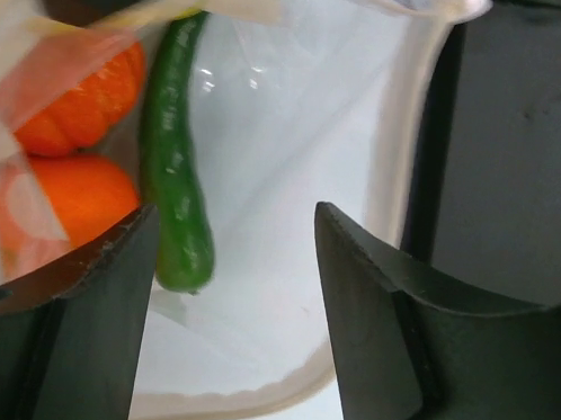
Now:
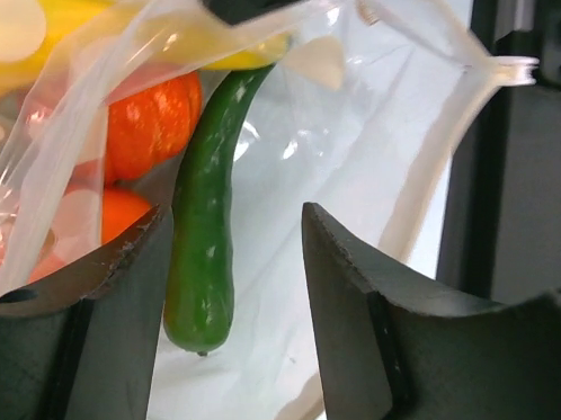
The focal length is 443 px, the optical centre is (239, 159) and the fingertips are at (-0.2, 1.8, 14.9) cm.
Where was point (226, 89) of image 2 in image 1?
[170, 37]
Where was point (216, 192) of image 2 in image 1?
[179, 147]
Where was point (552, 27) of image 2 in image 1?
out of view
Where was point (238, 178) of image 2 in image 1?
[198, 116]
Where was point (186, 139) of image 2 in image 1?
[135, 95]
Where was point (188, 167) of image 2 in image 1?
[147, 125]
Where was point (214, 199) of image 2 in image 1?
[178, 154]
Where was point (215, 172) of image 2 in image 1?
[174, 127]
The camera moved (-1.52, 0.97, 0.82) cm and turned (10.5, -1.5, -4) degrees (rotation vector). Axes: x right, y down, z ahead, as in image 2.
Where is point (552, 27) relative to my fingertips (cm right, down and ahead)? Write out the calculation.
Match in image 1: out of view, so can't triangulate
Estimated depth ≈ 26.7 cm
Right of the camera ≈ 19.1 cm
Down from the camera ≈ -8.0 cm
Offset = (right, down, depth) - fingertips = (19.1, -8.0, 26.7) - (-0.2, 1.8, 14.9) = (19.3, -9.8, 11.8) cm
Between the fingers? no
